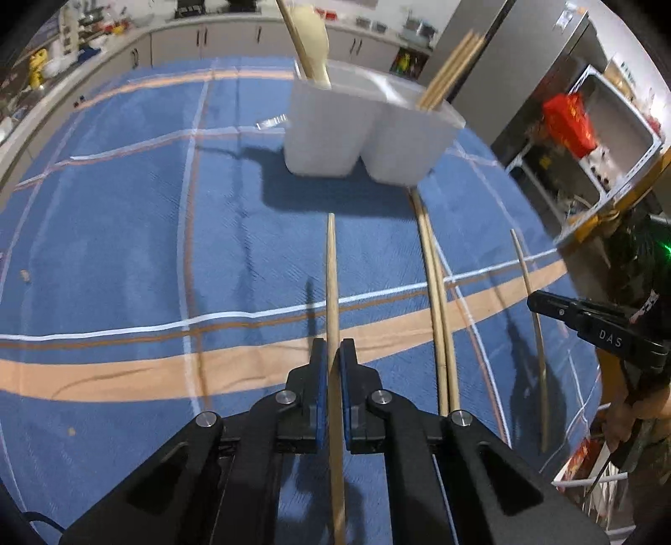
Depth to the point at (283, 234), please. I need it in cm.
19.0

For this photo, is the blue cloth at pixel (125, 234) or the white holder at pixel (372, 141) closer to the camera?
blue cloth

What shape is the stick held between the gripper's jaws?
long, thin and straight

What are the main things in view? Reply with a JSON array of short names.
["robot gripper", "chopsticks", "white utensil holders", "wooden spoon or spatula", "tablecloth", "kitchen cabinets", "kitchen counter", "metal shelf", "red bag"]

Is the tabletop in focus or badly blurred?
mostly in focus

